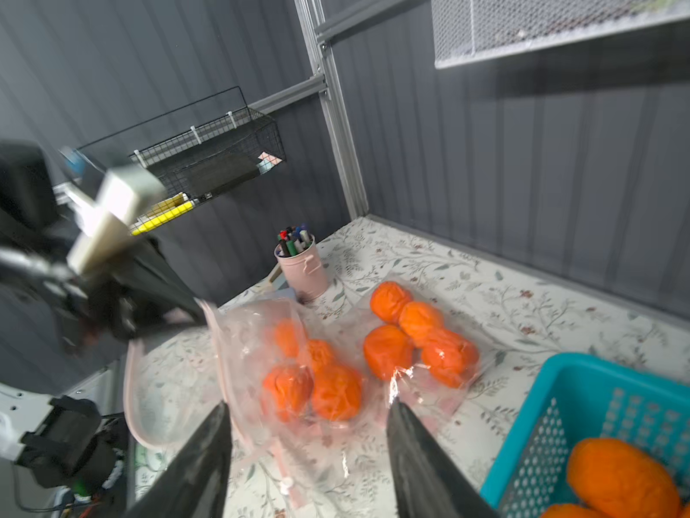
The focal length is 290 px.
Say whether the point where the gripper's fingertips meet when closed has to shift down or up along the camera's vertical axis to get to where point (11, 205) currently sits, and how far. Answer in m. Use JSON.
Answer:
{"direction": "up", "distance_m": 0.087}

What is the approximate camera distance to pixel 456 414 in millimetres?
401

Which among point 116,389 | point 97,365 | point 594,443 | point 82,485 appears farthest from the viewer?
point 97,365

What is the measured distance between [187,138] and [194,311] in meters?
0.52

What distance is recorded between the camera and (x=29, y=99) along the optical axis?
1.489 ft

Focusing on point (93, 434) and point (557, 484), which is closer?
point (557, 484)

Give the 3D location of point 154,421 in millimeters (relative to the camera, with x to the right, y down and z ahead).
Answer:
(-351, 278, 500)

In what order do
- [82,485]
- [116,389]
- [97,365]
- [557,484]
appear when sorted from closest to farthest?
1. [557,484]
2. [82,485]
3. [116,389]
4. [97,365]

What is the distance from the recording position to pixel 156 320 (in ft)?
0.78

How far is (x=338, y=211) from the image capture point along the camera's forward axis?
909 mm

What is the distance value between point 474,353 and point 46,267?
0.47 m

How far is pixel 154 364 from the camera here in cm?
62.0

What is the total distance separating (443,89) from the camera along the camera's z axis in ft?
1.81

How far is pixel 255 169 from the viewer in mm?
577

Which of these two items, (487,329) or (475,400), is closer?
(475,400)

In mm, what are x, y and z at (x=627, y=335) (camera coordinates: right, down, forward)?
(375, 95, 435)

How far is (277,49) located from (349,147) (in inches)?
11.56

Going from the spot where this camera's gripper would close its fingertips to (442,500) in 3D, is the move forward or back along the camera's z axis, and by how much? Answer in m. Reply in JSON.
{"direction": "back", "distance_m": 0.033}

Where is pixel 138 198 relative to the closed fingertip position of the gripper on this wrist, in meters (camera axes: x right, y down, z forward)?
(-0.126, -0.086, 0.081)

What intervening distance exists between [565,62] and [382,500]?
0.56m

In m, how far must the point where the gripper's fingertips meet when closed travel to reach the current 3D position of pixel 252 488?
0.39

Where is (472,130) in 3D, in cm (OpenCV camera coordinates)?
(22.9, -21.9, 55.4)

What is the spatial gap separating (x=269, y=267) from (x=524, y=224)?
0.61m

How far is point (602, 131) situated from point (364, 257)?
0.46 m

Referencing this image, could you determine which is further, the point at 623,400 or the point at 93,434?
the point at 93,434

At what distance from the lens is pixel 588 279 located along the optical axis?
21.10 inches

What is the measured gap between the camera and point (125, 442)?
474 mm
